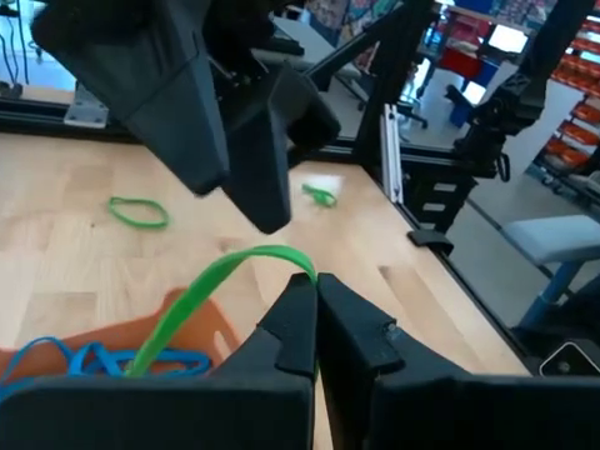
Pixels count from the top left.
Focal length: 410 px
1. Which one's further back, the point at (566,156) or the point at (431,324)?
point at (566,156)
2. How far away from the viewer does the point at (463,64) sit? Measure in centimetres. Number only.
399.9
3. How much distance separates the camera from the point at (390,86)? Measure in centimetres. Number only.
60.2
4. Distance of the point at (133,159) from the lens? Measure in centimetres. Number only.
51.3
